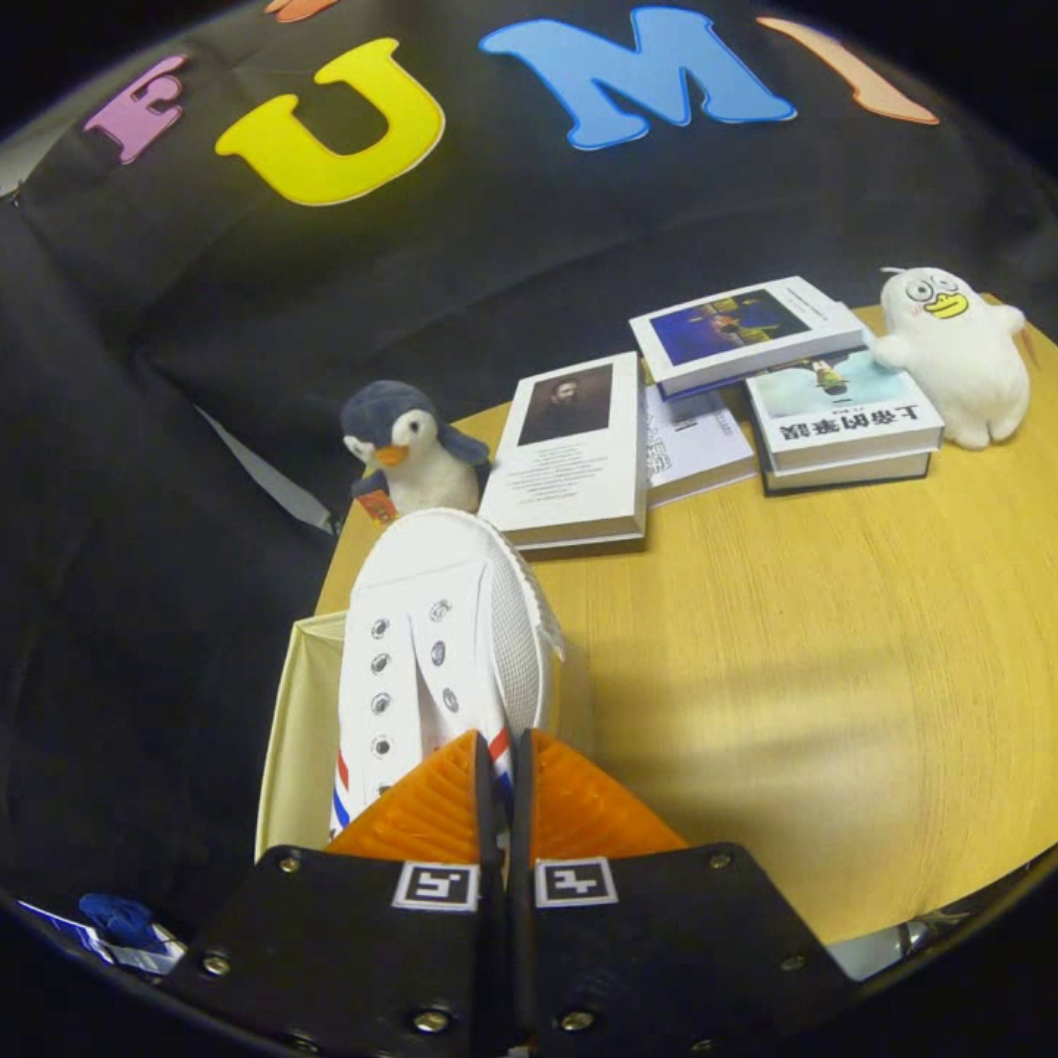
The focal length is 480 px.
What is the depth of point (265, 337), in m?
0.735
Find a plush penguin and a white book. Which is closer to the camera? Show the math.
Plush penguin: at (422, 457), depth ≈ 51.3 cm
White book: at (566, 490), depth ≈ 45.2 cm
Compare the depths: 45.2 < 51.3
Answer: white book
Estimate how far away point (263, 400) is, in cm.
86.5
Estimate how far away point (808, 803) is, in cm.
24.9
